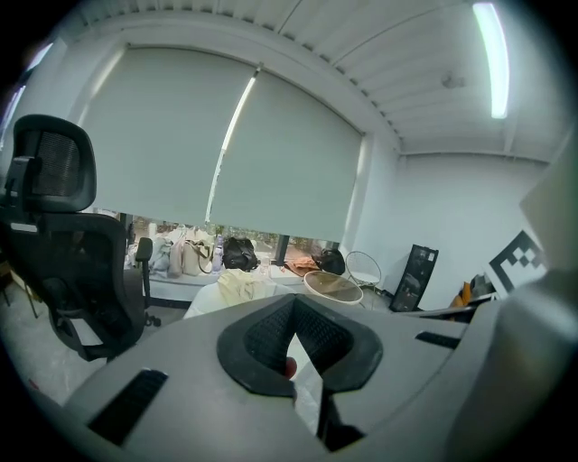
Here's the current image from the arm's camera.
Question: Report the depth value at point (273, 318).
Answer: roughly 7.9 centimeters

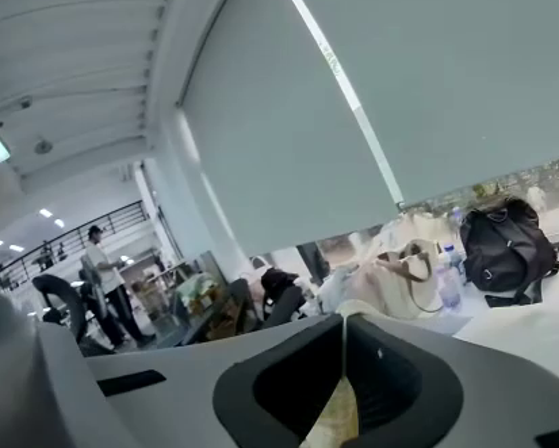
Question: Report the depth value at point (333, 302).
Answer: roughly 91.2 centimeters

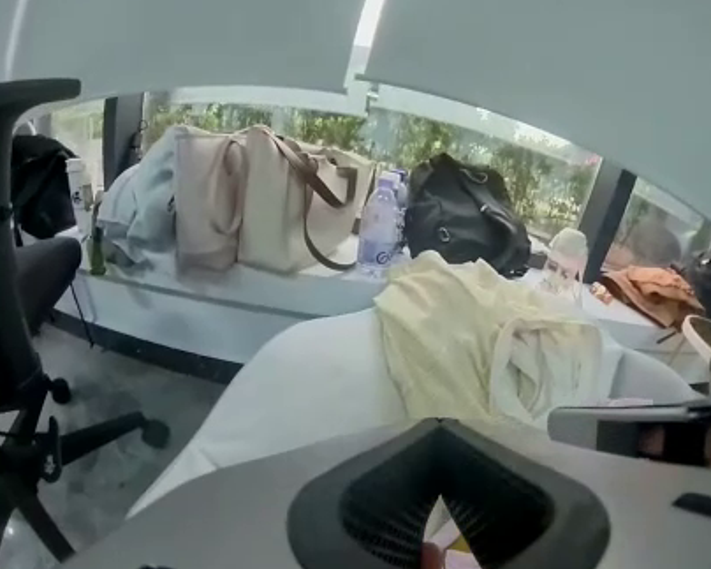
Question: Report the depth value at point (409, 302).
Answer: roughly 37.3 centimeters

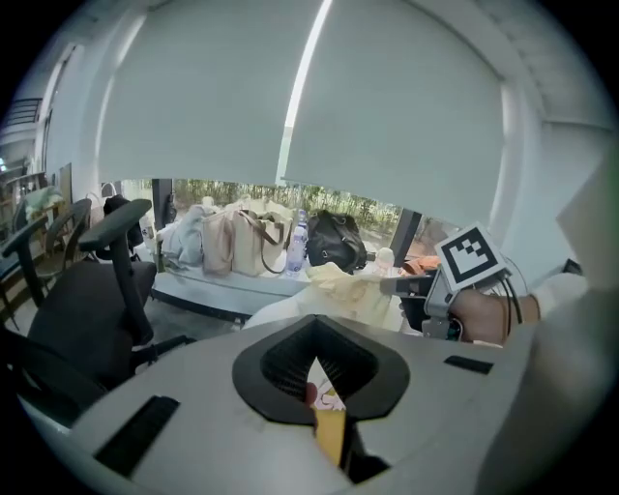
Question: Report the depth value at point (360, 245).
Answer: roughly 78.2 centimeters

